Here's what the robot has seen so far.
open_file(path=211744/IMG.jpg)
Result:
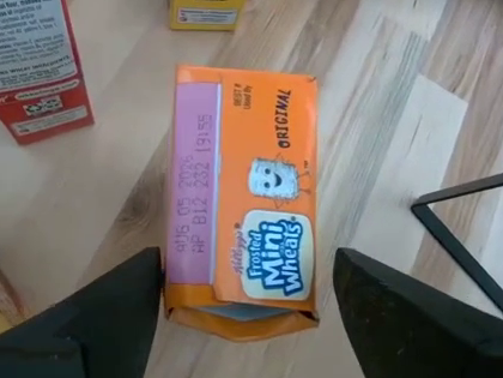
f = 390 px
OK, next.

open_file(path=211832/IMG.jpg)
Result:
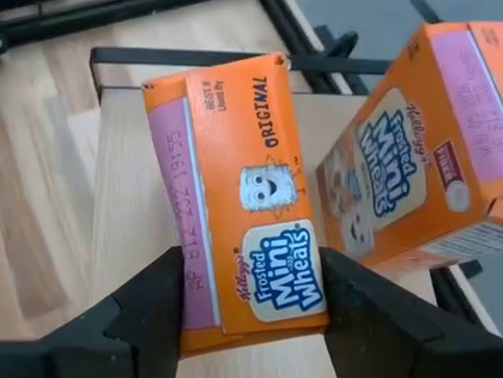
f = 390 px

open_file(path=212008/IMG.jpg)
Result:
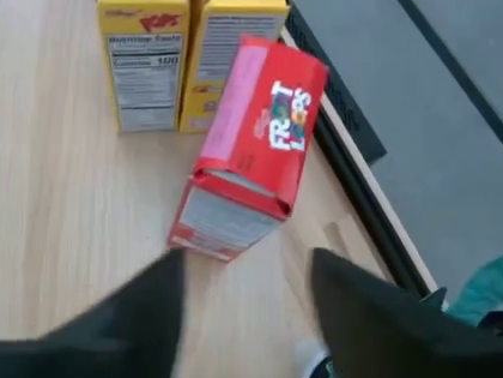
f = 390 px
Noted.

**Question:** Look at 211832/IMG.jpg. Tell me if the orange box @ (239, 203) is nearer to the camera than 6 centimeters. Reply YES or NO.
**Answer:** NO

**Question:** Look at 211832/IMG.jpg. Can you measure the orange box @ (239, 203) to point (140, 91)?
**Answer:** 18.3 centimeters

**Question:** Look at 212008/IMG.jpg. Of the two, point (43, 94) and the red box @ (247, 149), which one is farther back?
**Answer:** point (43, 94)

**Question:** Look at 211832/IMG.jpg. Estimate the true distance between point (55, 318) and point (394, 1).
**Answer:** 202.3 centimeters

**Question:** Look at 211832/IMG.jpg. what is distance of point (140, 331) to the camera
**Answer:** 6.1 centimeters

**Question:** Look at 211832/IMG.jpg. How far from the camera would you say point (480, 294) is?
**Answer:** 137.2 centimeters

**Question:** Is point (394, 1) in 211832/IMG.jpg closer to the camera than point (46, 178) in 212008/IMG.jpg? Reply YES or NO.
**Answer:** NO

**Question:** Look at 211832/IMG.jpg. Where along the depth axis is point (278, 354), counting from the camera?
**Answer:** 20.0 centimeters

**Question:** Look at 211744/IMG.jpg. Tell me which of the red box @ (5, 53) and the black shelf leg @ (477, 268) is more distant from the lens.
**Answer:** the black shelf leg

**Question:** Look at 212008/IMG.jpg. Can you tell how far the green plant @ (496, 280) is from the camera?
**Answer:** 22.7 centimeters

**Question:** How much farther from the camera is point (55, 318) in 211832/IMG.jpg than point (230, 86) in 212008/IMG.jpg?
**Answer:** 16.2 centimeters

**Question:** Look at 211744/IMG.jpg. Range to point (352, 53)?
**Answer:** 27.9 centimeters

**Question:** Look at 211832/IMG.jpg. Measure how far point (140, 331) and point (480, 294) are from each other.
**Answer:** 156.5 centimeters

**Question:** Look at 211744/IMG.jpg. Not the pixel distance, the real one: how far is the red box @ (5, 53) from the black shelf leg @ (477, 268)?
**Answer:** 28.9 centimeters

